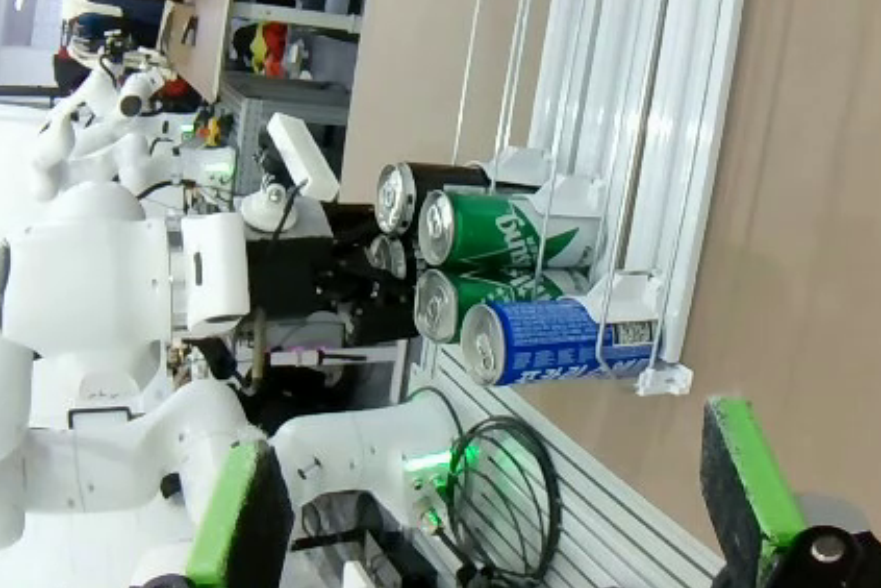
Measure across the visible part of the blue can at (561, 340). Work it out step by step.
Real size: about 13.0 cm
Endpoints: (461, 344), (652, 338)
Size in pixels = sqrt((652 - 461)^2 + (344 - 338)^2) = 191 px
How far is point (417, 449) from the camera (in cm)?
103.9
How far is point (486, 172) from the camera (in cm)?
60.1
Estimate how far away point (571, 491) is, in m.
0.861
